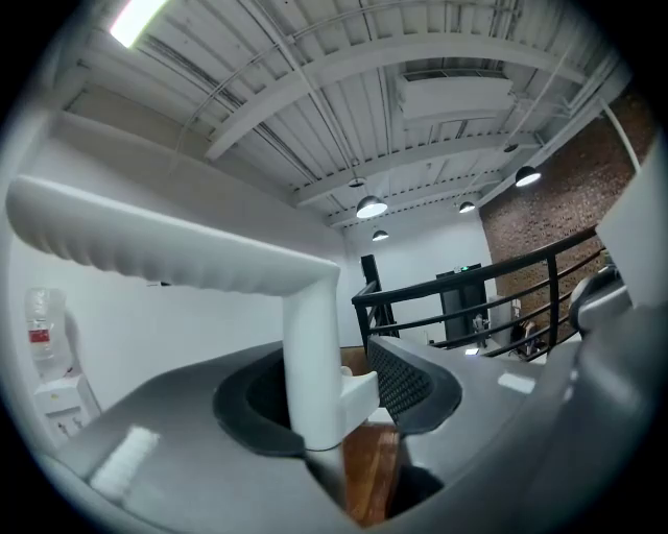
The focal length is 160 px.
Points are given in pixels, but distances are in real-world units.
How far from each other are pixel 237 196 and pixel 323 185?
1568 mm

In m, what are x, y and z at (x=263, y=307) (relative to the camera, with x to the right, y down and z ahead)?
(-0.893, 0.563, 1.856)

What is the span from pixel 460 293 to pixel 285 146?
7.024 metres

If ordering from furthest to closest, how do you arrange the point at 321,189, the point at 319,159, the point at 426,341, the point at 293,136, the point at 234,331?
the point at 426,341 > the point at 321,189 > the point at 319,159 > the point at 293,136 > the point at 234,331

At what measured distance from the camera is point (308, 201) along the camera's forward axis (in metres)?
2.956

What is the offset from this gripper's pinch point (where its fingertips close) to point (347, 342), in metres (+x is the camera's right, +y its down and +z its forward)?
(0.354, 2.195, 4.022)

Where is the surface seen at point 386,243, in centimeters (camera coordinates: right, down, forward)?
(191.8, -70.6, 556.2)

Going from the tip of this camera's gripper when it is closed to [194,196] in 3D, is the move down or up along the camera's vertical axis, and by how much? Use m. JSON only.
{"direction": "up", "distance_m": 0.726}

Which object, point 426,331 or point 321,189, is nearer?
point 321,189

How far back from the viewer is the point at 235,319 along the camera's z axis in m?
1.447

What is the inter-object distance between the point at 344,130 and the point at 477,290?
693.4 cm

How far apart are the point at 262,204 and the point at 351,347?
256.7 centimetres

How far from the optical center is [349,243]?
5.993 metres

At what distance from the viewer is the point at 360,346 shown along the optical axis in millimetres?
2211

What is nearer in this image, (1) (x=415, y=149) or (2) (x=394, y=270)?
(1) (x=415, y=149)

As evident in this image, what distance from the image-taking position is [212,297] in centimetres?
127.2

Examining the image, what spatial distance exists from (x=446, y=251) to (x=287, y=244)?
17.481ft

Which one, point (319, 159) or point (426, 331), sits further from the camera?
point (426, 331)

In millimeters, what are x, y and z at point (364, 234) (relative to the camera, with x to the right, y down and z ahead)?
(1152, -1082, 5804)

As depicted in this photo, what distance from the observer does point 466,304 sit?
4.985 meters

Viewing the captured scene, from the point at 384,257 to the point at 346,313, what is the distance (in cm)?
251.3

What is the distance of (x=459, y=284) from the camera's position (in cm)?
77.4

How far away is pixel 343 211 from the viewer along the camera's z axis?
456.6 cm

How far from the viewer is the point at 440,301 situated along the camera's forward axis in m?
5.106

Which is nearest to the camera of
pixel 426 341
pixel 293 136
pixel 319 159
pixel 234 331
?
pixel 234 331

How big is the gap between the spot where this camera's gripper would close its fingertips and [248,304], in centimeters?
188.8

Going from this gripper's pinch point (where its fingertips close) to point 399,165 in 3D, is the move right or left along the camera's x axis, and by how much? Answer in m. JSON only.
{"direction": "right", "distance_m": 1.081}
